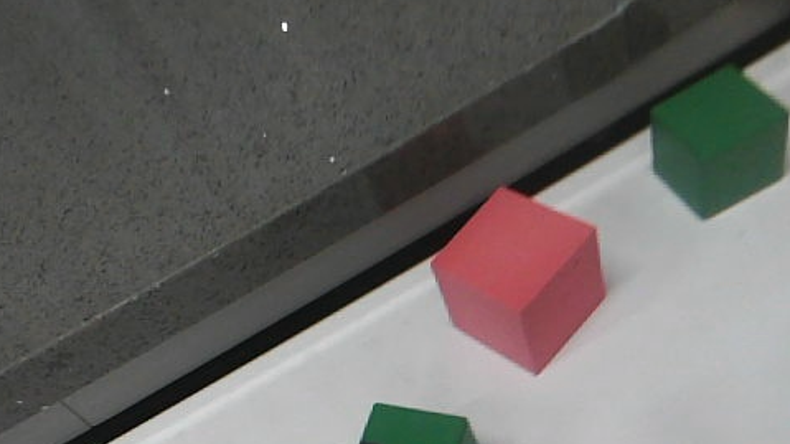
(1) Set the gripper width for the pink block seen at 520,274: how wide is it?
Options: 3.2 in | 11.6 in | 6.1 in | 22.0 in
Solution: 3.2 in
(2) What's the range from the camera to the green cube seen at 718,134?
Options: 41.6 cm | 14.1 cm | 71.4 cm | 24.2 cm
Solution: 41.6 cm
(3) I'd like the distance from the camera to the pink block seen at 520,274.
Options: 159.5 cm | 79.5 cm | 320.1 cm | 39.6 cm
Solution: 39.6 cm
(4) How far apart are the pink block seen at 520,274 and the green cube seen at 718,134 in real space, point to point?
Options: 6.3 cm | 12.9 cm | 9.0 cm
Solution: 12.9 cm
